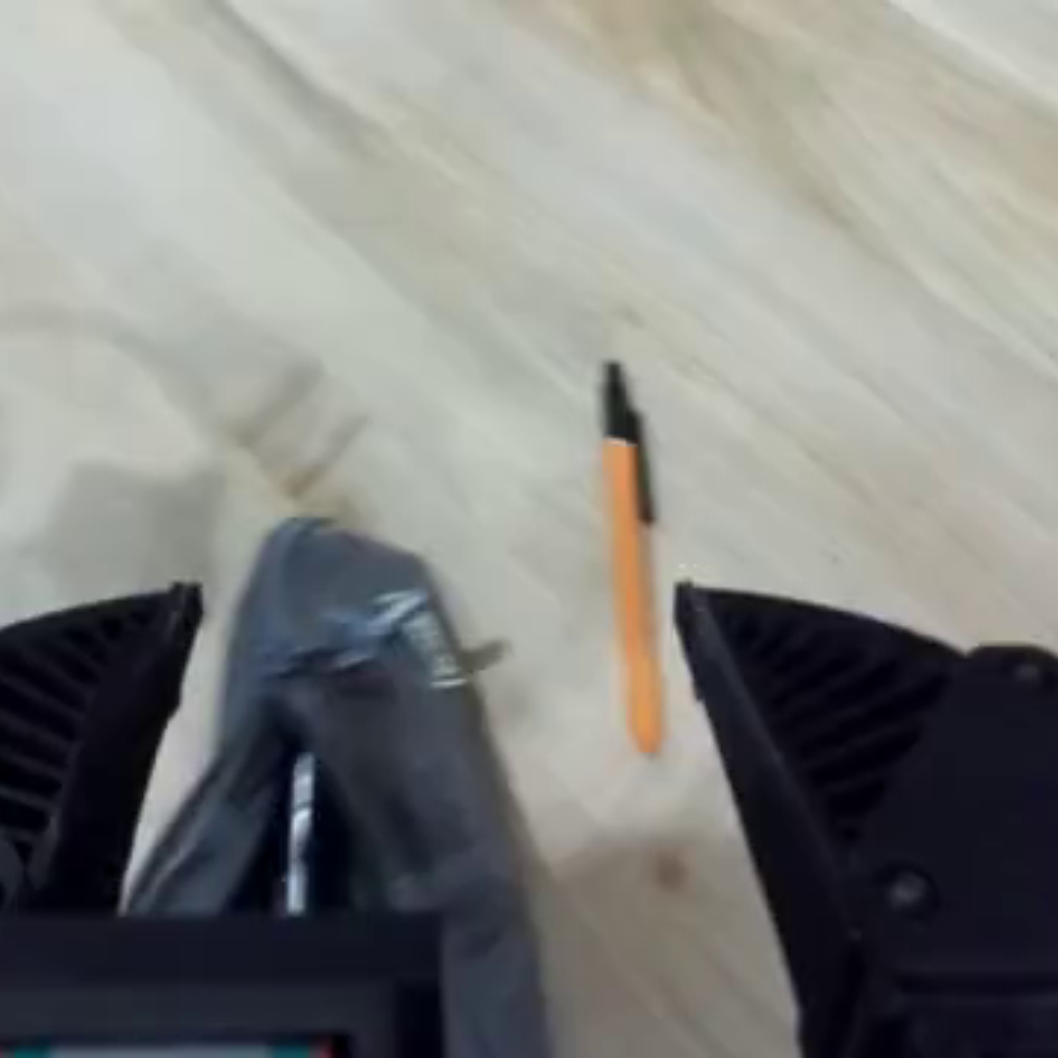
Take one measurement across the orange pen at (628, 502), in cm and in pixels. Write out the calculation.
True size ≈ 14.8 cm
Edge pixels: (616, 362), (650, 754)
Apparent size = √((650 - 616)² + (754 - 362)²) = 393 px
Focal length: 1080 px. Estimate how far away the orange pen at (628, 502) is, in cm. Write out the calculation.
Depth = focal length · true size / apparent size = 1080 · 14.8 / 393 = 40.7 cm
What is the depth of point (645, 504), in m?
0.40
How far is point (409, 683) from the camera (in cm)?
34.1
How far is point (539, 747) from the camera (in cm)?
38.1
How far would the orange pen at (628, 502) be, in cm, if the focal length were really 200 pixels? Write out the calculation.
Depth = focal length · true size / apparent size = 200 · 14.8 / 393 = 7.5 cm
